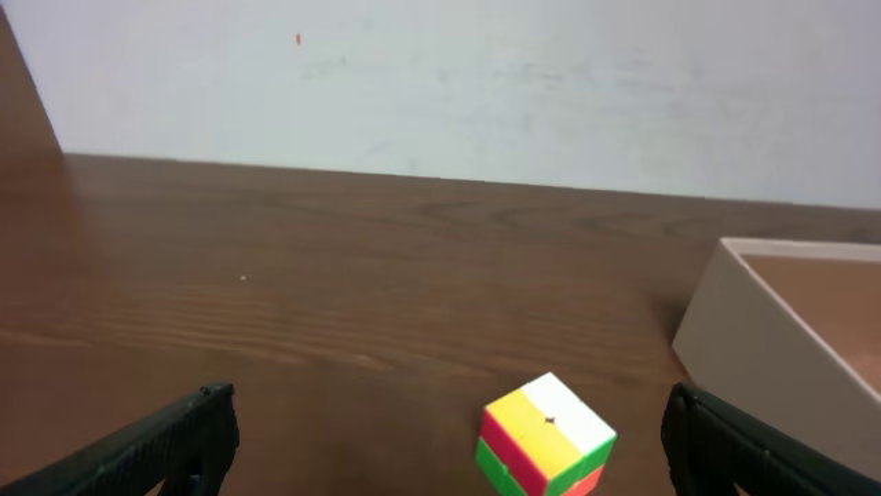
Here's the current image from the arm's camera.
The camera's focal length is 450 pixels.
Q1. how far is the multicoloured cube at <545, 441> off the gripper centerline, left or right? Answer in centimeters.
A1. About 5.1 centimeters to the right, I think.

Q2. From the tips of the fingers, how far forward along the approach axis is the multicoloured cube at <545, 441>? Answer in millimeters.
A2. Still 84 millimeters.

